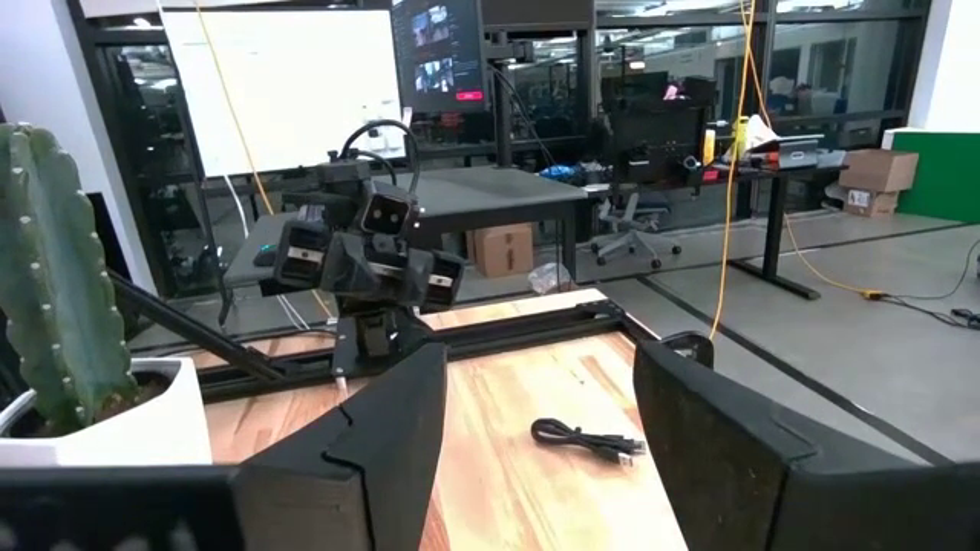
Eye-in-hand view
tcp to the pot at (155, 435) along the approach axis, how far
No need to be exact.
=> About 9 inches
Operator check: the pot left or right of TCP?
=> Left
